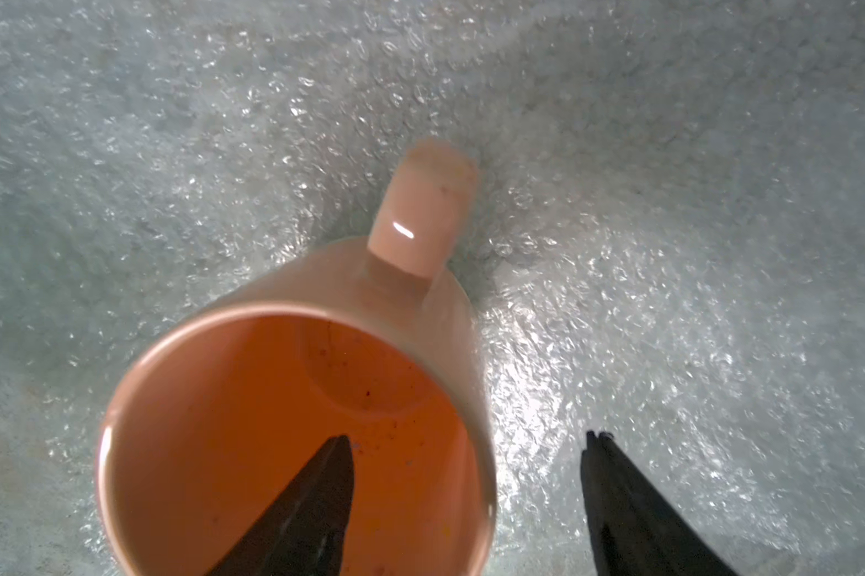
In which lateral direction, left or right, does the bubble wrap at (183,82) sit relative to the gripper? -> left
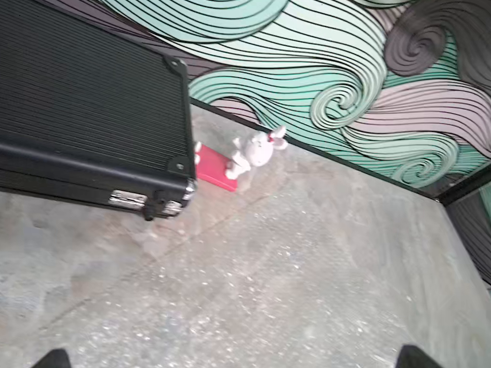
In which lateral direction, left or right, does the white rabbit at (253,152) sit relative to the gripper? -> right
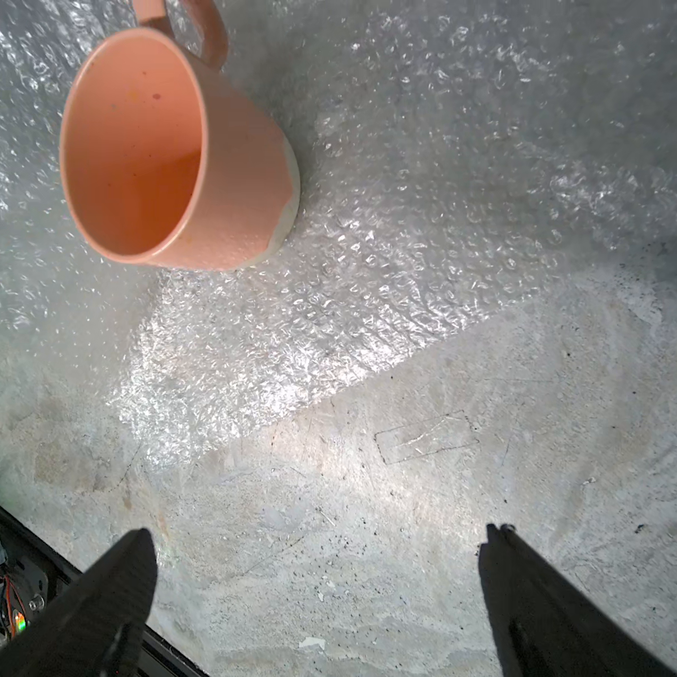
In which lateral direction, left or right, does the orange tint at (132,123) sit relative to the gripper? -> left
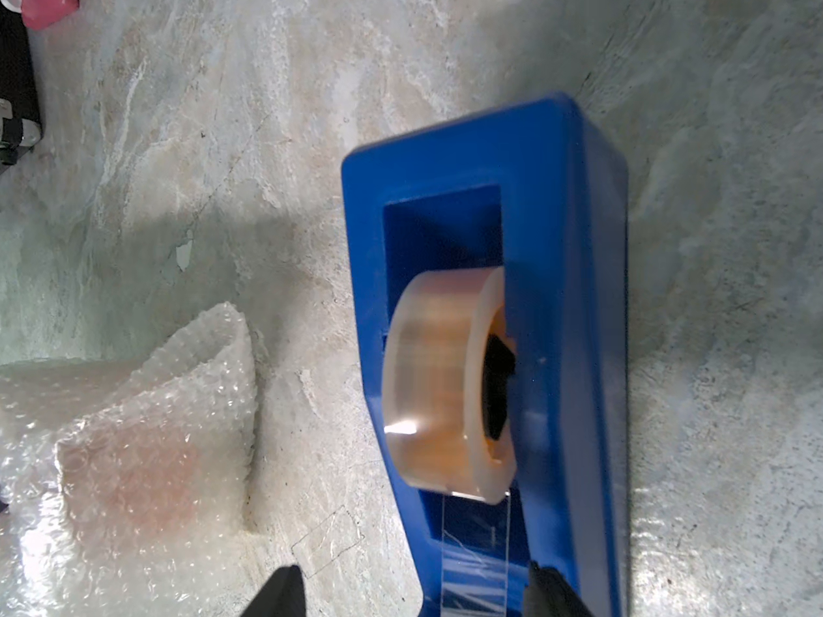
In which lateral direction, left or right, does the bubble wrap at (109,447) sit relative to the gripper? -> left
